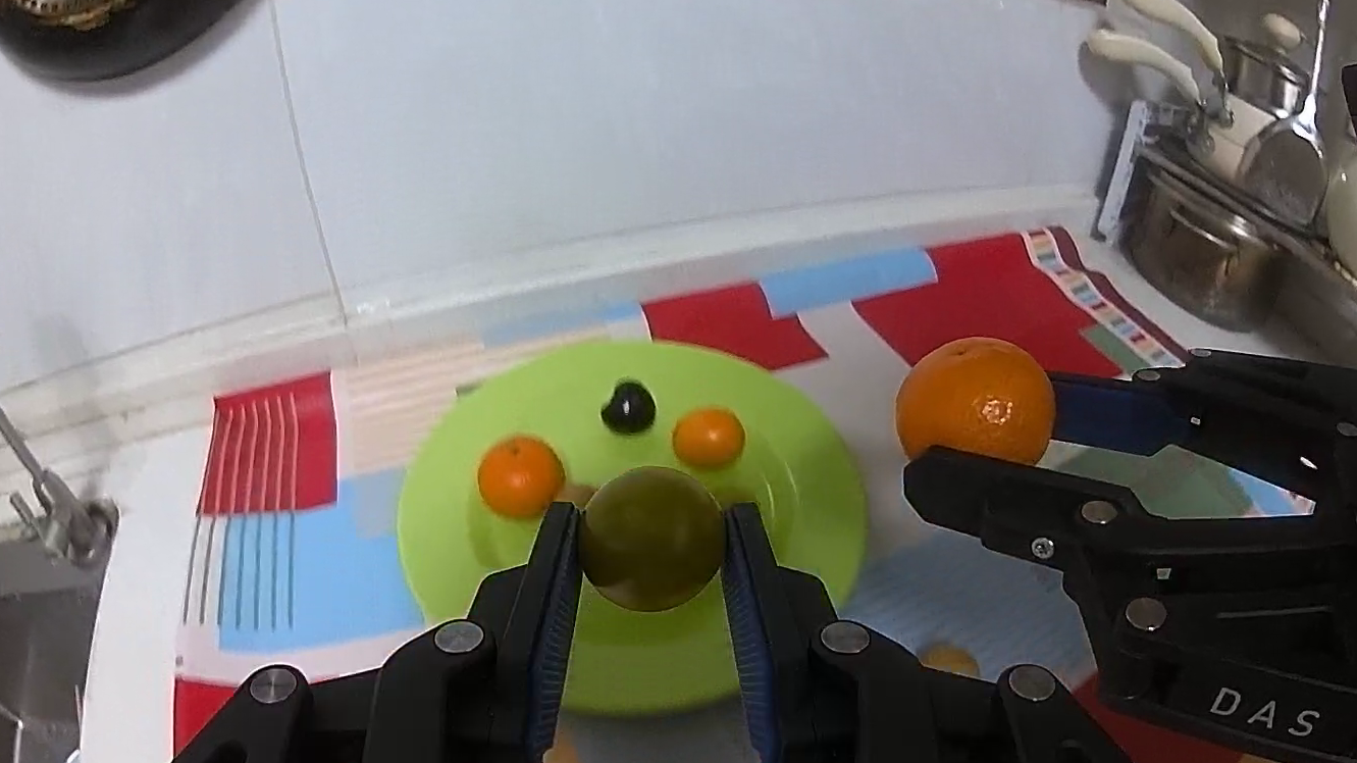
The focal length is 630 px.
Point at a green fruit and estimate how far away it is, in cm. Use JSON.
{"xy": [655, 531], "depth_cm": 10.6}
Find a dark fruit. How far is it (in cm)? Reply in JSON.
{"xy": [632, 411], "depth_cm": 32.1}
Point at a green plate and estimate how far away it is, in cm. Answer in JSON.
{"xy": [632, 660], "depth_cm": 22.4}
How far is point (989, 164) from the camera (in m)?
0.470
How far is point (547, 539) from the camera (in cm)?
10.5
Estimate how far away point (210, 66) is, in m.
0.243
